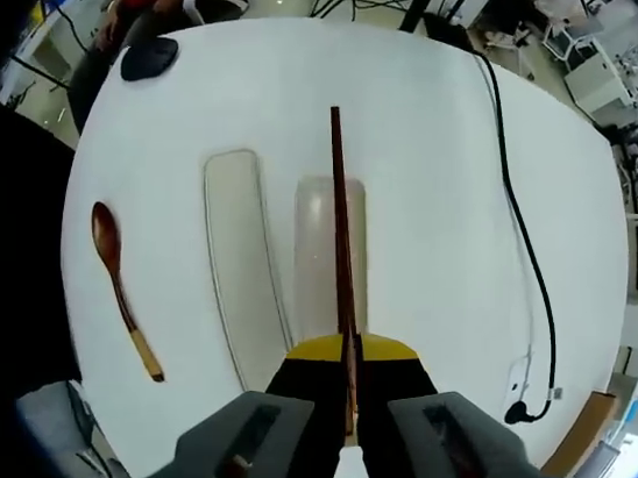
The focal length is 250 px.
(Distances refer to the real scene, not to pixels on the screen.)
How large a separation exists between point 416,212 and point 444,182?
0.155 ft

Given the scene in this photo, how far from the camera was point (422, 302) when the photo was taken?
0.204m

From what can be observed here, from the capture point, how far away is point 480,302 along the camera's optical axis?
20.8cm

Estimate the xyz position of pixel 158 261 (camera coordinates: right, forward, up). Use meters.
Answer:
(-0.148, 0.192, -0.022)

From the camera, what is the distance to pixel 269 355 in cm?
19.1

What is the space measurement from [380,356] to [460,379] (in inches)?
7.74

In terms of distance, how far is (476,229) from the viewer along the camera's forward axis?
0.214 m

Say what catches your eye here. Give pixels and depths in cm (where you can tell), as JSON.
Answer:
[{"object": "lid", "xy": [240, 256], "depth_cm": 19.7}, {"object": "spoon", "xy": [120, 291]}, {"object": "desk", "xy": [449, 163], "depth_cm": 21.9}, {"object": "chopsticks", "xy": [340, 244]}]

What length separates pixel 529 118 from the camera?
0.240m

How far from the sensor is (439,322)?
0.204 m

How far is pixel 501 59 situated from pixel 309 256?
7.192 feet

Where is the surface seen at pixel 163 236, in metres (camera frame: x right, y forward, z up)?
(-0.144, 0.195, 0.000)

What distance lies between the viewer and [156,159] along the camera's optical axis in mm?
200

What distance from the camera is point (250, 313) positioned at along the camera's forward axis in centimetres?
19.3

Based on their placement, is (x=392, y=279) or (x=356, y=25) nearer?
(x=392, y=279)

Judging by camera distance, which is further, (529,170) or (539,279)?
(529,170)

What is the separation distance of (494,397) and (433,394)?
27.0cm

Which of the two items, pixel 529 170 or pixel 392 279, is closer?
pixel 392 279
